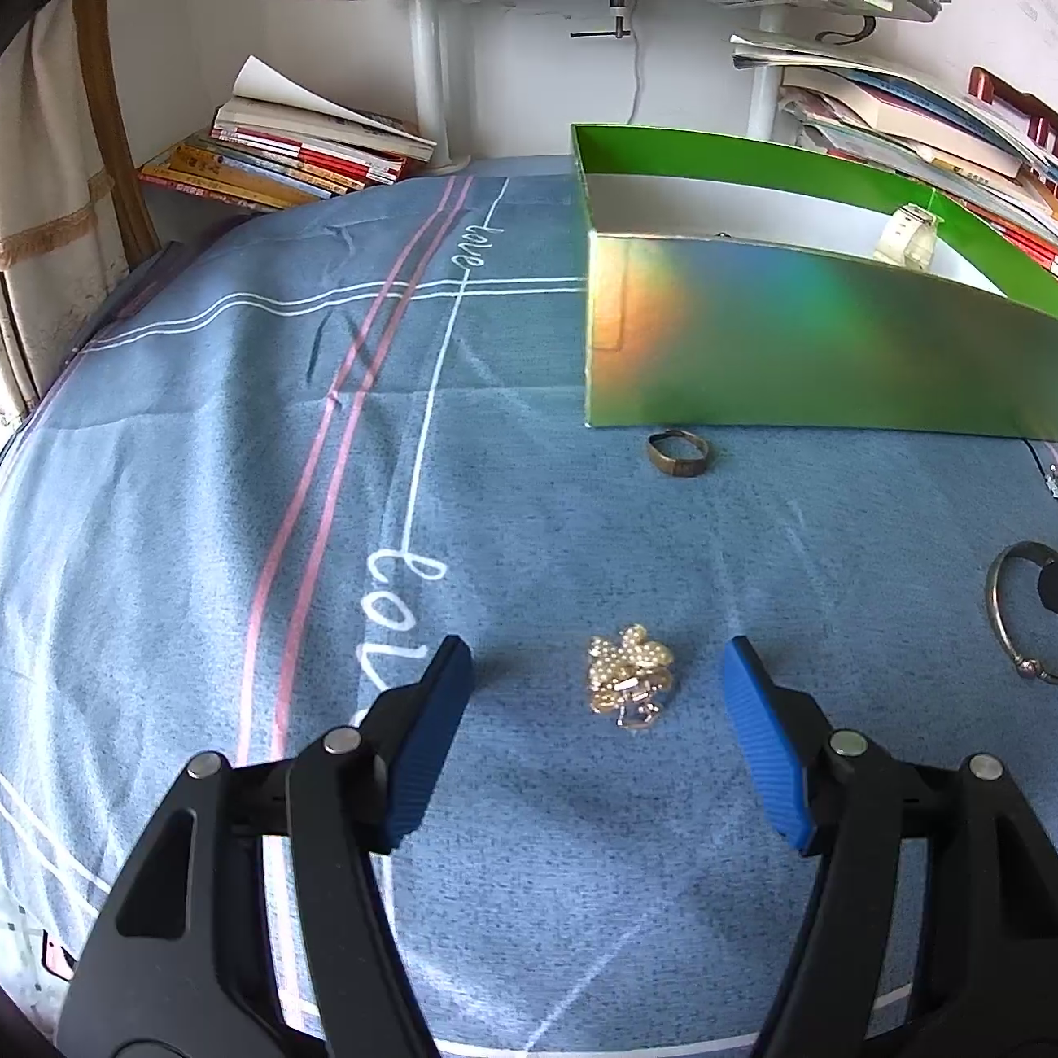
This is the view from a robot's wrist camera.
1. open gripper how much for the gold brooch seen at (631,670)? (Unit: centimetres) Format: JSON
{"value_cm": 2.1}
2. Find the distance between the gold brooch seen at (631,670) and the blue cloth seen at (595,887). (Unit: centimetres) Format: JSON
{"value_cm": 5.5}
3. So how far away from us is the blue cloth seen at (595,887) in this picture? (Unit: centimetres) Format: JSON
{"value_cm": 9.1}
